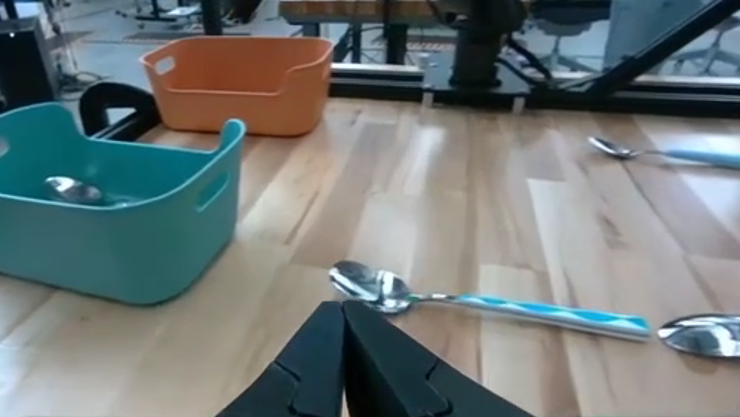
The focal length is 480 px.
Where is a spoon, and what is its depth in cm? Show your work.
Location: (375, 287)
Edge pixels: (331, 280), (642, 340)
Apparent size = √((642 - 331)² + (340 - 280)²) = 317 px
True size ≈ 17.6 cm
Depth = focal length × true size / apparent size = 480 × 17.6 / 317 = 26.6 cm
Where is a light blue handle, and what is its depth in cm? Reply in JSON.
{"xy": [622, 325], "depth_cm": 26.1}
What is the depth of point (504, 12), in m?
0.534
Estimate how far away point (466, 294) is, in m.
0.302
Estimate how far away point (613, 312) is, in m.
0.283
